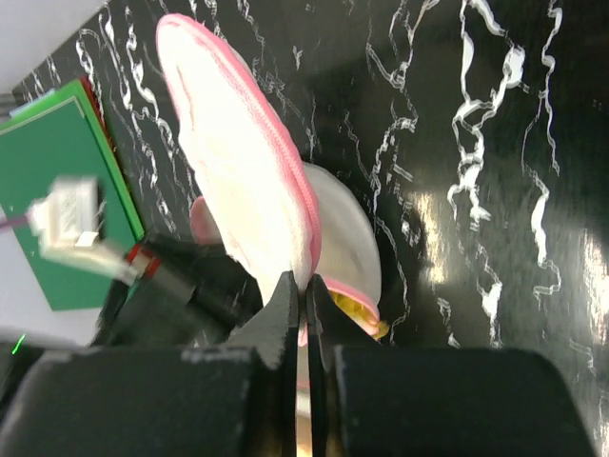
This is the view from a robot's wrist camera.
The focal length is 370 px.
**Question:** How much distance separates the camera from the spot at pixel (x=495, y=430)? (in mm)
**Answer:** It's about 30 mm away.

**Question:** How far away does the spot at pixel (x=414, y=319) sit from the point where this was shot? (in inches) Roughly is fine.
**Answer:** It's 13 in away.

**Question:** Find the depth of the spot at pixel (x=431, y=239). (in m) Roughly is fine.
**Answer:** It's about 0.29 m away.

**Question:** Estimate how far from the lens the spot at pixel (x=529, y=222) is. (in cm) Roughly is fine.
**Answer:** 25 cm from the camera.

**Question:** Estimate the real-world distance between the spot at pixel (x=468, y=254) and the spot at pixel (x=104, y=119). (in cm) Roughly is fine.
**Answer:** It comes to 48 cm.

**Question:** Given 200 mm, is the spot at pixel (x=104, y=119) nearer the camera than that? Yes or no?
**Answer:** No.

